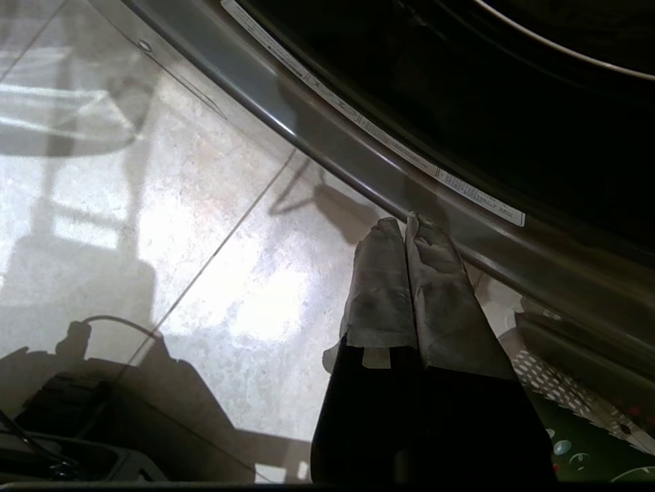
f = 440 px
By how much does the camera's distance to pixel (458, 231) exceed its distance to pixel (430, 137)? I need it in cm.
6.6 centimetres.
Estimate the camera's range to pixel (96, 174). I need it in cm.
58.6 centimetres.
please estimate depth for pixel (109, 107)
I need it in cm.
58.0 centimetres.
